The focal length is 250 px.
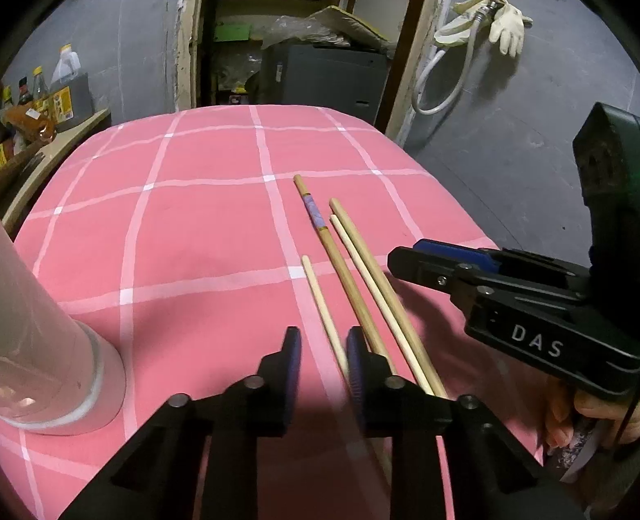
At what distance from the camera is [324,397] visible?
0.11 metres

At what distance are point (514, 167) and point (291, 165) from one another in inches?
26.30

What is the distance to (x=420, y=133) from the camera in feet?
2.66

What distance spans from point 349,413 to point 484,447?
73mm

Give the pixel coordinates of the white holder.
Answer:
[42, 343]

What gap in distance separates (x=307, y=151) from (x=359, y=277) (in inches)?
6.22

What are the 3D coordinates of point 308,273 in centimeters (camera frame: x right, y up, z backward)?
(-0.7, -0.8, -15.2)

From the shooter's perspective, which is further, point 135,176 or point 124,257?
point 135,176

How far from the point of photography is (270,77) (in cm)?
100.1

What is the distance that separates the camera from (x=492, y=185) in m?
0.61

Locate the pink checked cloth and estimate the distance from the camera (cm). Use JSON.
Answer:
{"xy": [197, 240], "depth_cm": 15.0}

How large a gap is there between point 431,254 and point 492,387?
9.6 centimetres

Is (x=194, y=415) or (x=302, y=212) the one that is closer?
(x=194, y=415)

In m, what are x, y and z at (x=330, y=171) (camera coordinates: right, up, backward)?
(0.010, 0.085, -0.230)

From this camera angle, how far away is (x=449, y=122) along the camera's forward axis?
0.70m

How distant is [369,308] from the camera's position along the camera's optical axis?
0.14 m

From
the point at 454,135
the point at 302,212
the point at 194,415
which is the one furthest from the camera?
the point at 454,135

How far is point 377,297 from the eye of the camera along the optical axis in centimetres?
14.5

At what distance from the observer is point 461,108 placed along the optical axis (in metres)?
0.63
